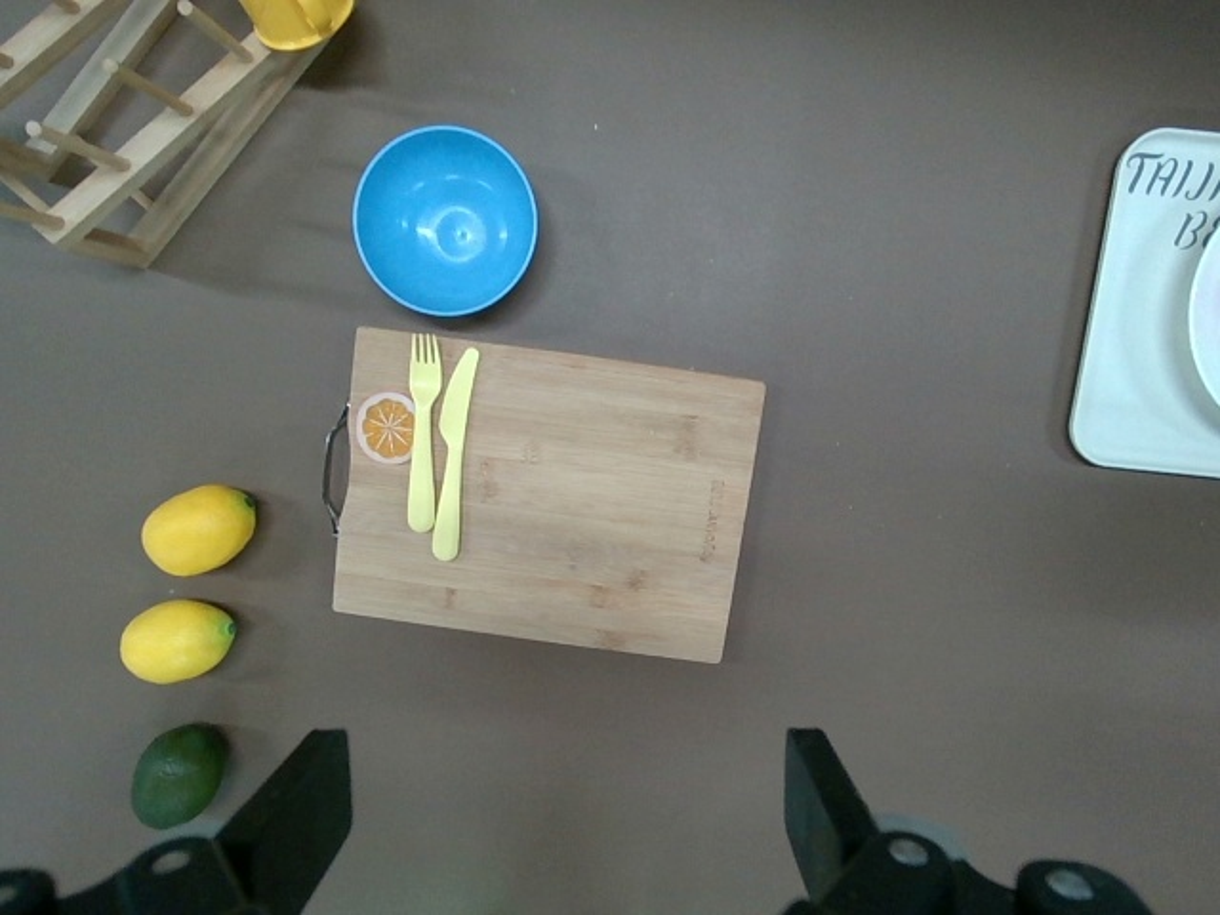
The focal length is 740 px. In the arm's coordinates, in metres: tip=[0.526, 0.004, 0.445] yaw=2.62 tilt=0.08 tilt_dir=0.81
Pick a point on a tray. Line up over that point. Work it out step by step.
Tray: pixel (607, 477)
Going straight down, the gripper lands at: (613, 453)
Offset right in the image ~ -0.006 m
Offset up in the image ~ -0.020 m
Image right, in the arm's axes = (cos(yaw), sin(yaw)) = (cos(2.62), sin(2.62)) = (-0.867, 0.498)
Image up, in the arm's axes = (-sin(yaw), cos(yaw)) = (-0.498, -0.867)
Move = offset right * image right + offset up * image up = -0.006 * (-0.867, 0.498) + (-0.020) * (-0.498, -0.867) = (0.015, 0.014) m
Goal = tip + move = (0.526, 0.004) + (0.015, 0.014) = (0.541, 0.018) m
Distance to move = sqrt(0.015**2 + 0.014**2) = 0.021 m
Lined up already (within 0.02 m)? 0.021 >= 0.02, so no
